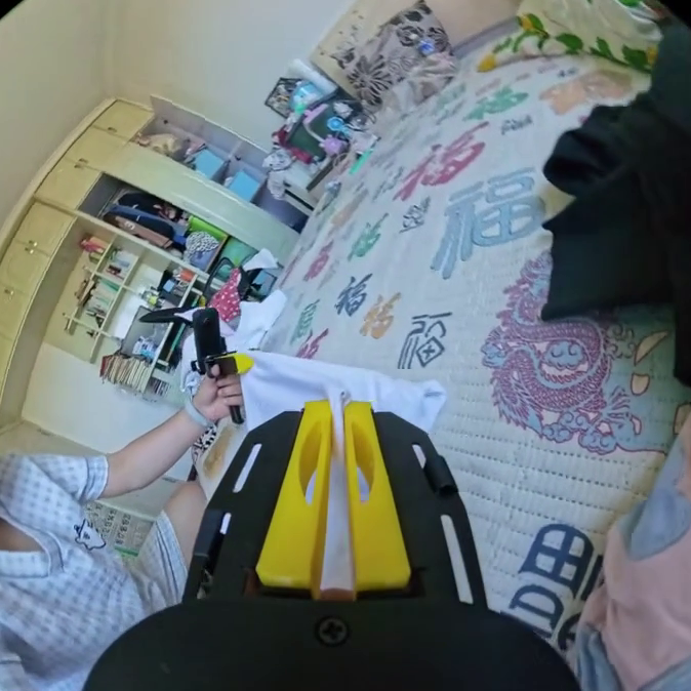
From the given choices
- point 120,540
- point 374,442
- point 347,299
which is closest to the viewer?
point 374,442

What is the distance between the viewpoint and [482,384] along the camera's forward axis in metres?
0.173

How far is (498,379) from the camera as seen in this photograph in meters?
0.165

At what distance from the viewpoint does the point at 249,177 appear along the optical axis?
87.17 inches

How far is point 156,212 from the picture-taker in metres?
1.895

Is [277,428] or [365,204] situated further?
[365,204]

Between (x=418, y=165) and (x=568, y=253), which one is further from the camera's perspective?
(x=418, y=165)

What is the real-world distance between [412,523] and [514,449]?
0.106 metres

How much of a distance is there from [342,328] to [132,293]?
250.3 cm

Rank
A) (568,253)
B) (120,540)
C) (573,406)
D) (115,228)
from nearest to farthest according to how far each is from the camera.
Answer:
(573,406), (568,253), (120,540), (115,228)

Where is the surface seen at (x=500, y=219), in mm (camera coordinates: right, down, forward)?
(138, -119, 232)

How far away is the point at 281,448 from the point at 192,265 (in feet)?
7.555

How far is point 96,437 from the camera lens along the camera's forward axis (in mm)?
1855

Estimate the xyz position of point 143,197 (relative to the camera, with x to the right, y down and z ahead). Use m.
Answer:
(-1.545, -1.262, 1.826)

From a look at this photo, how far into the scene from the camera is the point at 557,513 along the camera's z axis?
0.101 m

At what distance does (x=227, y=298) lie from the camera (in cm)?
123.2

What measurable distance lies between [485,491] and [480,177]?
0.324m

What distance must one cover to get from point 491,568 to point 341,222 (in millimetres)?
683

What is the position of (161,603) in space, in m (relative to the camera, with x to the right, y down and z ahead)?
(-0.338, 0.441, 0.306)

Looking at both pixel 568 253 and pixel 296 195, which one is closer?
pixel 568 253

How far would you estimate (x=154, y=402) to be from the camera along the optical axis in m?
2.119

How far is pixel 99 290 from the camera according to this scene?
1881 millimetres

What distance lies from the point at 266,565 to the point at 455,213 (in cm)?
34.2
